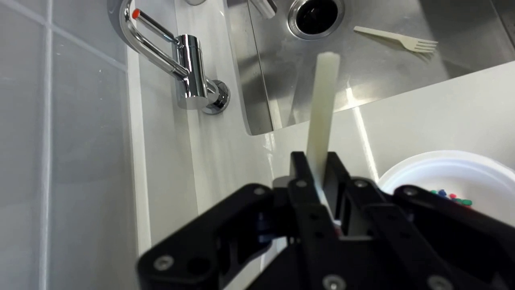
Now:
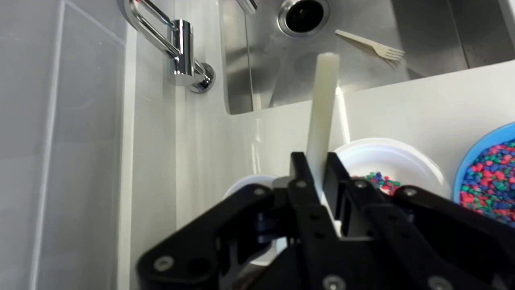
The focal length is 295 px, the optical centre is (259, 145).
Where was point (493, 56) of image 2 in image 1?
out of view
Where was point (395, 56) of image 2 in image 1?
[427, 49]
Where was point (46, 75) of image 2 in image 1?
[37, 119]
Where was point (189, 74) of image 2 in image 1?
[201, 95]
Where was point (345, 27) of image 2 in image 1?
[364, 23]
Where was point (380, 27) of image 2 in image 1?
[404, 18]
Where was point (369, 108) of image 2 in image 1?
[416, 112]
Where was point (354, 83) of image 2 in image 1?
[383, 84]
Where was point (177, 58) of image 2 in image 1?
[186, 78]
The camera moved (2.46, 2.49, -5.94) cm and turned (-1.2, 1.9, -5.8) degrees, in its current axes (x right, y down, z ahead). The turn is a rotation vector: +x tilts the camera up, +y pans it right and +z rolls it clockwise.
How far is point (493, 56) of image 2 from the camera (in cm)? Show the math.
Same point in image 1: out of view, so can't triangulate
Depth ≈ 44.9 cm
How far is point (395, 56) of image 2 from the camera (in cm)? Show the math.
Same point in image 1: (427, 49)
Lens distortion: small
Corrected for the turn = (427, 49) rotated by (1.2, -1.9, 5.8) degrees = (424, 61)
Shift in x = 424 − 395 = 29 px
Pixels from centre = 424 − 259 = 165 px
Depth = (focal length × move right − pixels from centre × move ahead) / shift = (295 × 2.46 − 165 × (-5.94)) / 29 = (725.7 − (-980.1)) / 29 = 1705.8 / 29 = 58.8 cm
